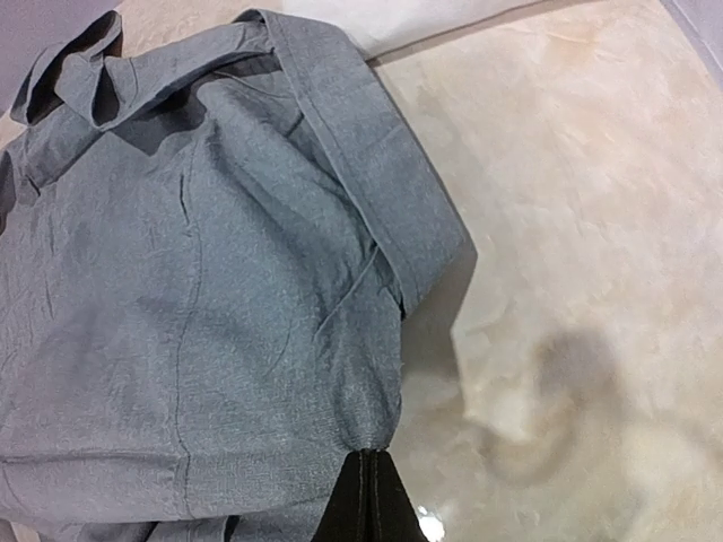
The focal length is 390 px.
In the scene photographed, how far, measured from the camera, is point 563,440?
0.156 m

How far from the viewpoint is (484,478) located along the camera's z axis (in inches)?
6.42

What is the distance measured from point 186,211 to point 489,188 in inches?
6.68

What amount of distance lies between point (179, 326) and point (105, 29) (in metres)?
0.363

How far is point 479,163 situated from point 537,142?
0.112ft

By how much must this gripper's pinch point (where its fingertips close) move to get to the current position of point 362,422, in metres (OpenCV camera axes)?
(-0.002, 0.013, 0.063)

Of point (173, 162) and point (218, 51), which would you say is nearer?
point (218, 51)

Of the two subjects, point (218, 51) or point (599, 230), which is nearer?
point (599, 230)

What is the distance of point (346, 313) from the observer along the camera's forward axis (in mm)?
175

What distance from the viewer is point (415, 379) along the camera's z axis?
0.180 m

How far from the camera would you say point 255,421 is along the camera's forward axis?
16.7cm

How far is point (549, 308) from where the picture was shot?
6.64 inches

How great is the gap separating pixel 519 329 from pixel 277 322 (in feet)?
0.374

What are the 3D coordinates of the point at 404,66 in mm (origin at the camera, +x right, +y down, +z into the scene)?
(25, -122, 209)

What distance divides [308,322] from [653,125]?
8.50 inches

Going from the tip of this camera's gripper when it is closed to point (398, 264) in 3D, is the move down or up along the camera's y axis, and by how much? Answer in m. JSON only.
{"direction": "up", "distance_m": 0.055}

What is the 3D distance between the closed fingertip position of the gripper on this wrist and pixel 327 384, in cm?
7.4

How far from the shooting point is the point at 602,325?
6.29 inches

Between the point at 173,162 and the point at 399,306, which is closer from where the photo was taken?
the point at 399,306

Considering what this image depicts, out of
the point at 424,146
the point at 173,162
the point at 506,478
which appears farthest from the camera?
the point at 173,162

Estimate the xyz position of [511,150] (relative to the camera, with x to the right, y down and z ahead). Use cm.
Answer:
(7.7, -6.2, 18.5)

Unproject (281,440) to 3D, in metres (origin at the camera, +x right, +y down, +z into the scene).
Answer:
(-0.037, 0.079, 0.163)

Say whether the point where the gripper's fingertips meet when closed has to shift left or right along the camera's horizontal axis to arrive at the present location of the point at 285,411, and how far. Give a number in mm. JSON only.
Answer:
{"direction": "left", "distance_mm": 37}

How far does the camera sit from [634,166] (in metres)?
0.165

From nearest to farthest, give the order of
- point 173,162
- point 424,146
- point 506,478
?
point 506,478 → point 424,146 → point 173,162

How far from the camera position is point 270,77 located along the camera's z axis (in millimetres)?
210

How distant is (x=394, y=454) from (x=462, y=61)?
22.0 cm
